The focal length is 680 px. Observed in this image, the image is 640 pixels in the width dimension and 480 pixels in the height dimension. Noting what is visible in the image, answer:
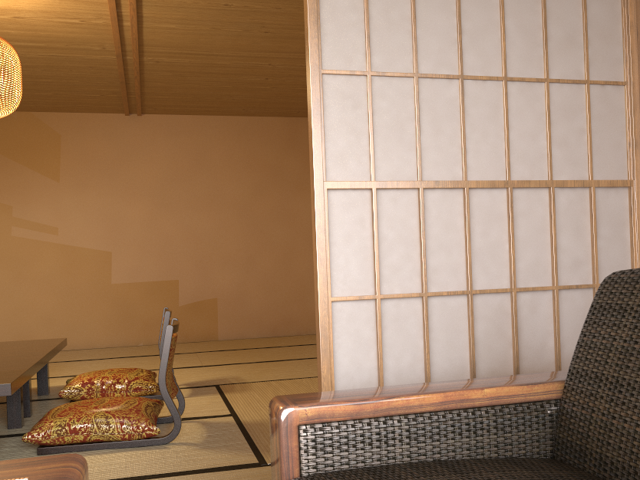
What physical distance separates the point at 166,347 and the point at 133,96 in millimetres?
4225

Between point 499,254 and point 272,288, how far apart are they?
497cm

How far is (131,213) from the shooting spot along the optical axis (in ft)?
24.2

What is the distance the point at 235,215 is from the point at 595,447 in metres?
6.59

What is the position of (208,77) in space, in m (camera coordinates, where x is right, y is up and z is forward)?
(-0.99, 1.44, 6.11)

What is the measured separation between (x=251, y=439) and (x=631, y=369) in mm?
2193

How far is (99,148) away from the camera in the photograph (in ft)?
24.0

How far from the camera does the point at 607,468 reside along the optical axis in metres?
1.21

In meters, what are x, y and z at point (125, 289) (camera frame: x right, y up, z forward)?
(-2.08, -0.53, 7.32)

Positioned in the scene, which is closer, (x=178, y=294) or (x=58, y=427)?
(x=58, y=427)

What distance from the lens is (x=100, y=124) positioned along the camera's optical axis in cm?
734

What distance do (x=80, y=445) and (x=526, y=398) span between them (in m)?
2.28

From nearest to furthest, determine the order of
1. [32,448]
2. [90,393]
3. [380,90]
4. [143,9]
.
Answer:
[380,90], [32,448], [90,393], [143,9]

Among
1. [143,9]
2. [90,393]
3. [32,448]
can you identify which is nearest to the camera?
[32,448]

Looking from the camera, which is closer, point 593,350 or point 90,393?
point 593,350

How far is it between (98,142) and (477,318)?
564cm

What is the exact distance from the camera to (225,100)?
22.8 feet

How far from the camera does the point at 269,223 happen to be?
7735 mm

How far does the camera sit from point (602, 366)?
1.31m

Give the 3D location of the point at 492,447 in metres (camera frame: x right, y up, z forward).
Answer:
(0.35, -0.43, 1.38)

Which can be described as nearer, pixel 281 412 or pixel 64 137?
pixel 281 412

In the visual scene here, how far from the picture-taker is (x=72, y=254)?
23.6ft

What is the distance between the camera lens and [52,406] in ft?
13.5
